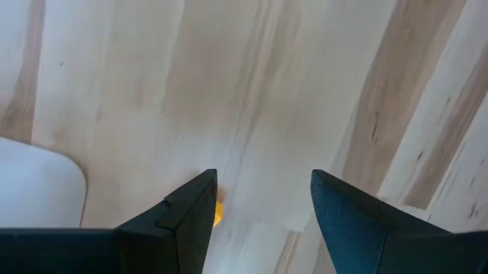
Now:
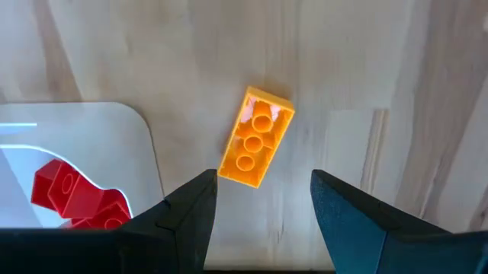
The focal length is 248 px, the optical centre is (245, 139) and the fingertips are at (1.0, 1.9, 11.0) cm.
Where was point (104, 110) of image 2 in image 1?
[47, 162]
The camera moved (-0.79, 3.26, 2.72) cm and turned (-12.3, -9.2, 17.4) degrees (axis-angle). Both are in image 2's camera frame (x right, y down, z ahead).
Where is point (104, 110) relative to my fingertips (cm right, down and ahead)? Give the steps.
Match in image 1: (47, 162)
Lens distortion: small
Corrected for the turn = (47, 162) rotated by (12.3, 9.2, -17.4) degrees = (114, 156)
Parallax in y = 156 - 110 = 46 px
Pixels from centre = 156 - 139 = 17 px
Depth = (focal length * move down - pixels from centre * move ahead) / parallax = (248 * 3.26 - 17 * 2.72) / 46 = (808.48 - 46.24) / 46 = 762.24 / 46 = 16.6 cm
Right of the camera: about -9.6 cm
Down from the camera: about -1.9 cm
Offset = (right, down, depth) - fingertips = (-9.6, -1.9, 16.6) - (1.0, 1.9, 11.0) = (-10.6, -3.8, 5.6) cm
Between the fingers? no
